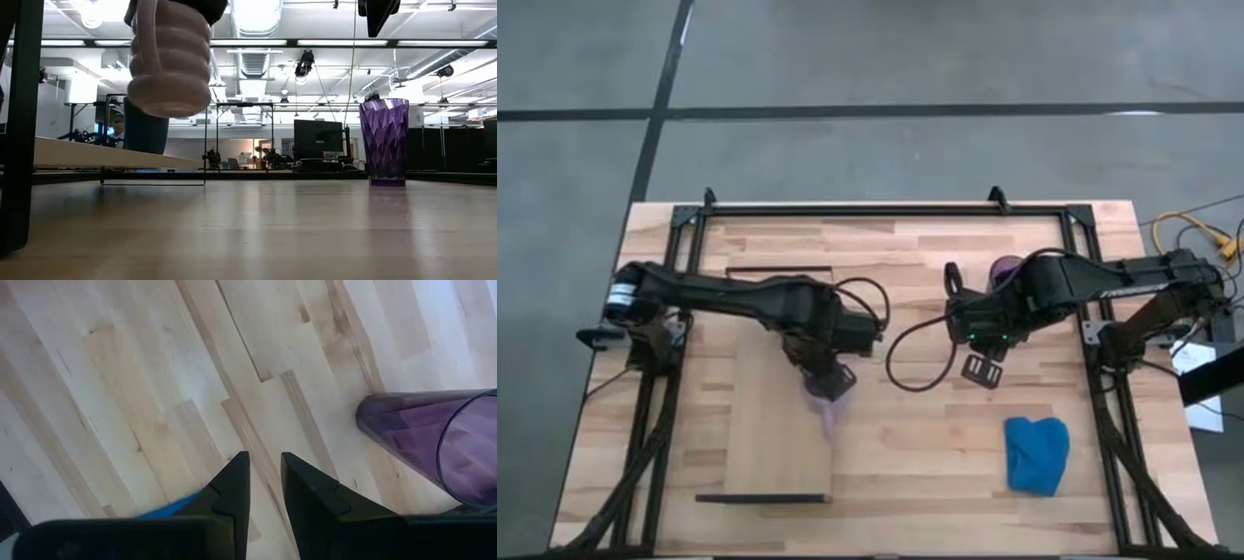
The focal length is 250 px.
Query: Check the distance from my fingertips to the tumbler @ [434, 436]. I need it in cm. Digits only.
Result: 16.8
